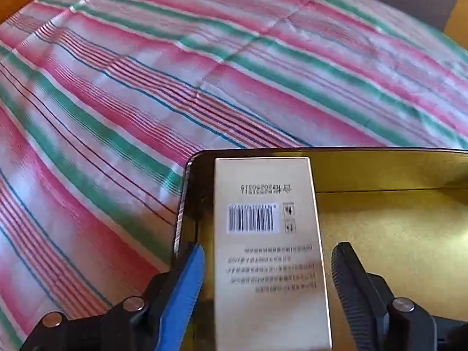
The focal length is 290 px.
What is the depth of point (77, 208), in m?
0.183
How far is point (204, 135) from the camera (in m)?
0.225
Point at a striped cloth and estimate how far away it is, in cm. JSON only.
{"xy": [133, 77], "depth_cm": 25.5}
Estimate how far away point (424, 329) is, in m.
0.061
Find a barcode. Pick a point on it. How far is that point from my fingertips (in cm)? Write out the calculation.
Where the fingertips would meet: pixel (266, 246), depth ~ 13.1 cm
Barcode: pixel (253, 219), depth ~ 13.5 cm
Forward = object depth - fingertip depth = 13.5 - 13.1 = 0.4 cm
Right of the fingertips ~ -0.6 cm
Down from the fingertips ~ -1.2 cm
Total distance = sqrt(forward**2 + right**2 + down**2) = sqrt(0.4**2 + (-0.6)**2 + (-1.2)**2) = 1.4 cm
